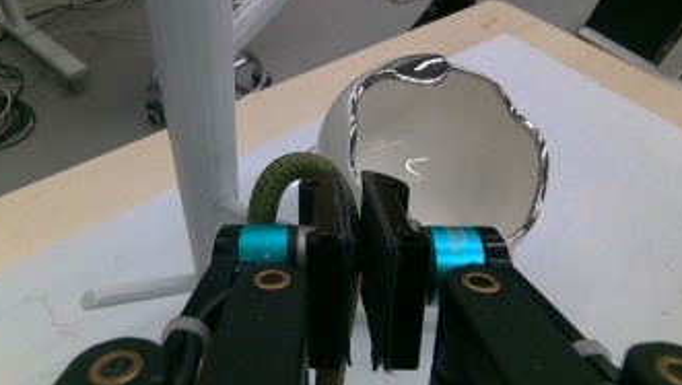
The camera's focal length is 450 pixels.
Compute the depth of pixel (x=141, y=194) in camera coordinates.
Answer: 12.5 inches
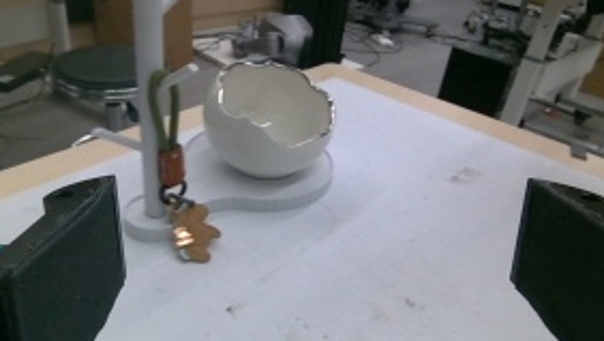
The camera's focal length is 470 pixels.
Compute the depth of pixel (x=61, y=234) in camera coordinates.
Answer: 2.7 inches
